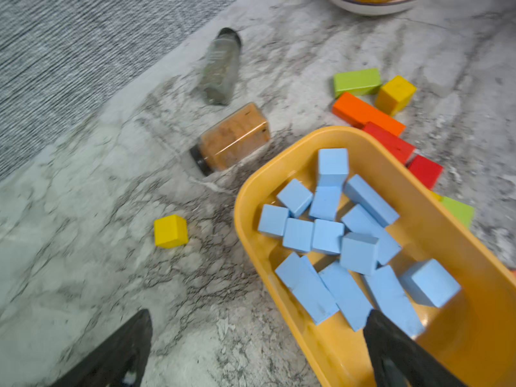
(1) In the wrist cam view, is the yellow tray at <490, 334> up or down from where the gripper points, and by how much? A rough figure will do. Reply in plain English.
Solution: Should be 9 centimetres down.
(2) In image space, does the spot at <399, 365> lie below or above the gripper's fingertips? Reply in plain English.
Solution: In the image, the spot at <399, 365> is below the gripper's fingertips.
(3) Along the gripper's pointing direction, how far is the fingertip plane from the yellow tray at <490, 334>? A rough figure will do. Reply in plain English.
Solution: Roughly 5 centimetres ahead of the tips.
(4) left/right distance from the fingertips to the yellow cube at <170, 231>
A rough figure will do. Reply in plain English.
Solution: Just about 10 centimetres to the left.
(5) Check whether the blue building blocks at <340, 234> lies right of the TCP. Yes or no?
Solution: Yes
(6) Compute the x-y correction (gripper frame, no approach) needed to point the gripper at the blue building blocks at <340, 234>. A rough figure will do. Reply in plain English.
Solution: It's 9 centimetres to the right and 5 centimetres down in the gripper's frame.
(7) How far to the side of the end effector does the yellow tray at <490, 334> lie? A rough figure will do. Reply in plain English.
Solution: Close to 20 centimetres to the right.
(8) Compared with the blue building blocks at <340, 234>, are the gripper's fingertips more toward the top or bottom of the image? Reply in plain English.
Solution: The gripper's fingertips are nearer the bottom of the image than the blue building blocks at <340, 234>.
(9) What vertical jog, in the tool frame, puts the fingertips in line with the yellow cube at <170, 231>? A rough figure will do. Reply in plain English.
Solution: For the arm to point straight at the yellow cube at <170, 231>, its up/down shift in the gripper's frame is 6 centimetres down.
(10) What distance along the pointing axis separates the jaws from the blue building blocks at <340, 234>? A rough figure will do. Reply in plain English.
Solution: Roughly 12 centimetres ahead of the tips.
